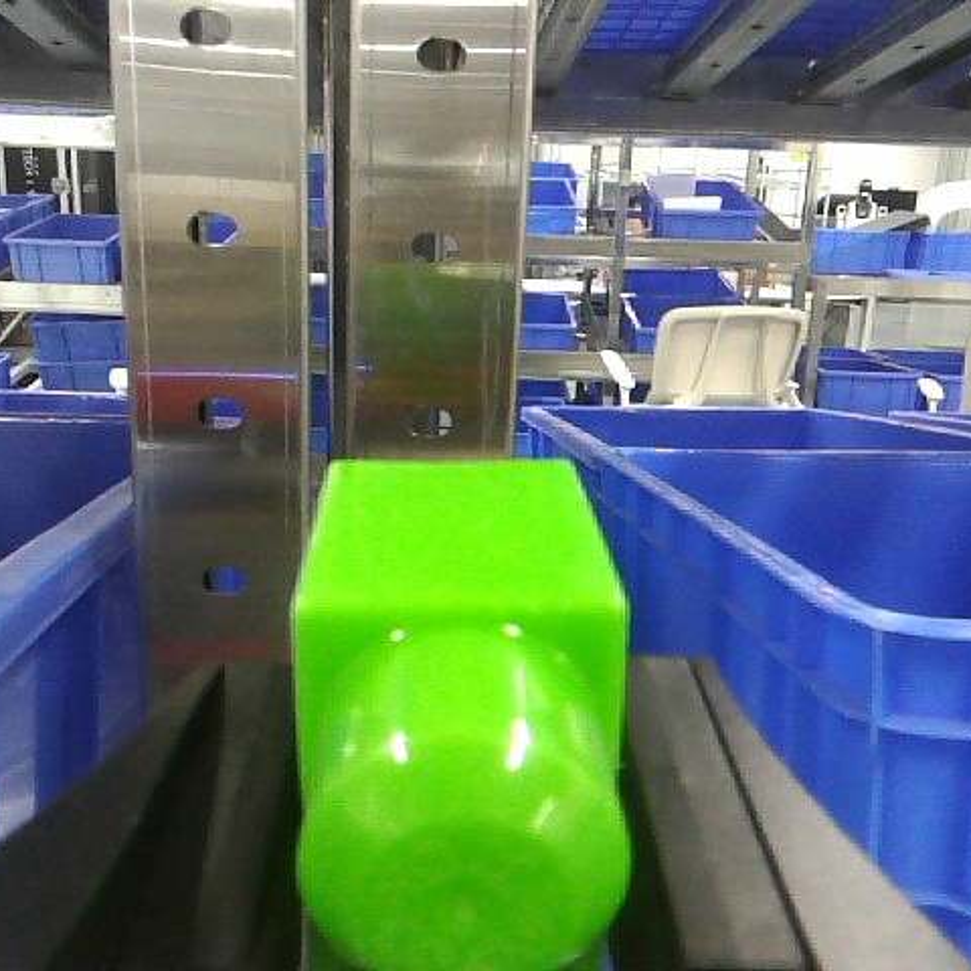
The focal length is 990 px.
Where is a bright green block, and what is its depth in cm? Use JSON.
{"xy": [462, 609], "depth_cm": 9.1}
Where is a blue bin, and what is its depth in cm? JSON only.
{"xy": [866, 609], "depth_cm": 27.0}
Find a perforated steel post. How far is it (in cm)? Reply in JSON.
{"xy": [270, 304], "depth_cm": 25.2}
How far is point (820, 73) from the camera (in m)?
0.955
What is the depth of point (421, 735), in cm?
8.2
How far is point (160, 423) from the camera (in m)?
0.260
